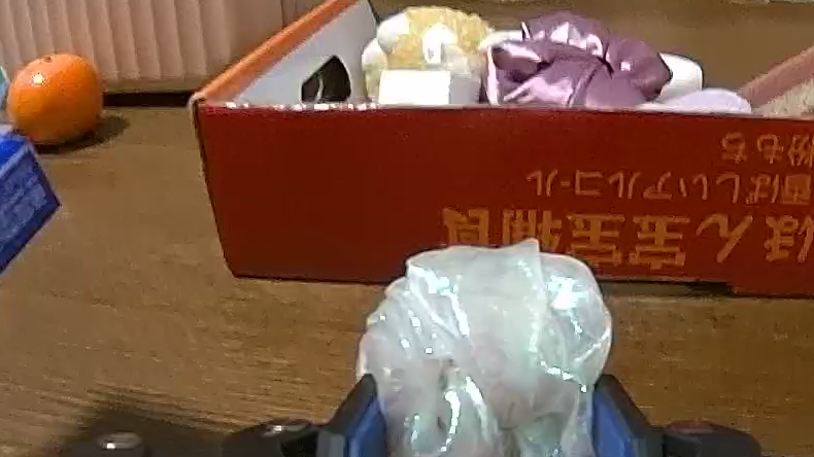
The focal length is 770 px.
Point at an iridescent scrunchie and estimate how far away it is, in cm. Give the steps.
Location: (487, 387)
Endpoints: (379, 394), (599, 378)
Apparent size = √((599 − 379)² + (394 − 378)²) = 221 px
Physical size ≈ 3.8 cm
Distance = focal length × physical size ÷ apparent size = 770 × 3.8 ÷ 221 = 13.2 cm
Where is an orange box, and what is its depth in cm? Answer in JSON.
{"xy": [633, 211], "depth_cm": 25.4}
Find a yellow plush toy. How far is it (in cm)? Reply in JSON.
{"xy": [426, 42], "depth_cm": 33.3}
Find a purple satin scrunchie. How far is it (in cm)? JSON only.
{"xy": [575, 65], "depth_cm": 31.7}
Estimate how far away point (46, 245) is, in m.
0.311
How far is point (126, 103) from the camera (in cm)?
49.0
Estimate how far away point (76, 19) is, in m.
0.454
